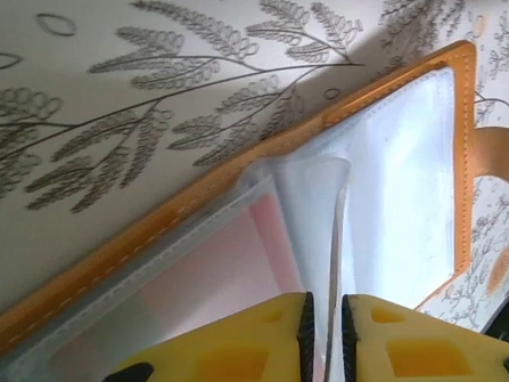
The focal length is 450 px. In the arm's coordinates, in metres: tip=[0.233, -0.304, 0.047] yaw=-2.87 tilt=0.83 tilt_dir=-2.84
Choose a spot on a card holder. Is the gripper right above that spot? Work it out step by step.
Card holder: at (396, 151)
Spot straight below the gripper: (249, 261)
Error right in the picture ≈ 0.055 m
Error up in the picture ≈ 0.013 m
Picture right, in the arm's axes = (cos(yaw), sin(yaw)) = (cos(-2.87), sin(-2.87)) = (-0.963, -0.268)
Picture up, in the arm's axes = (-sin(yaw), cos(yaw)) = (0.268, -0.963)
Move = error right · picture right + error up · picture up = 0.055 · (-0.963, -0.268) + 0.013 · (0.268, -0.963) = (-0.049, -0.027) m
Target = tip + move = (0.233, -0.304) + (-0.049, -0.027) = (0.184, -0.331) m
Distance to move = √((-0.049)² + (-0.027)²) = 0.056 m
Lined up (within 0.02 m)? 0.056 ≥ 0.02, so no
